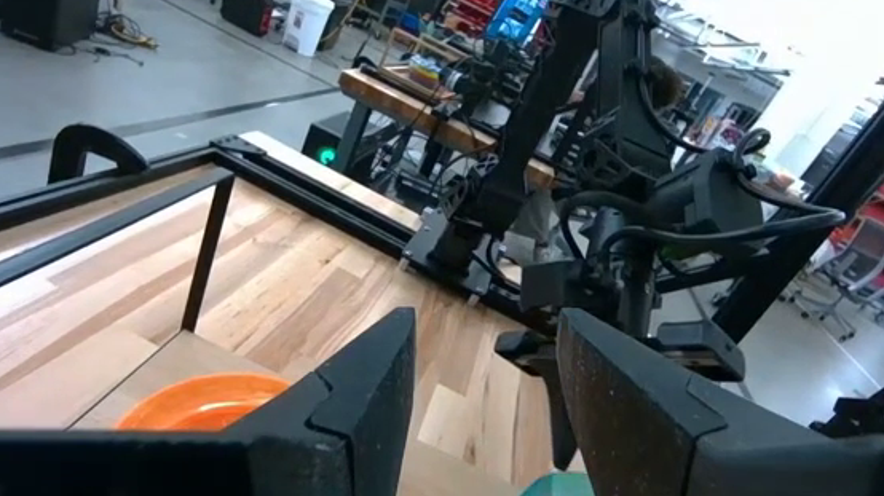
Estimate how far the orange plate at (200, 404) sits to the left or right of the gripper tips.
left: 17 centimeters
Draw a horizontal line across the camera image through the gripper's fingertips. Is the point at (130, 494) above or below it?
below
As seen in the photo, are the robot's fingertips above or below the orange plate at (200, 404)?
above
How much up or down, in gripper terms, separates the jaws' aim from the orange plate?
down: 16 centimeters
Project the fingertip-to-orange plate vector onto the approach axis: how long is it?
18 centimeters
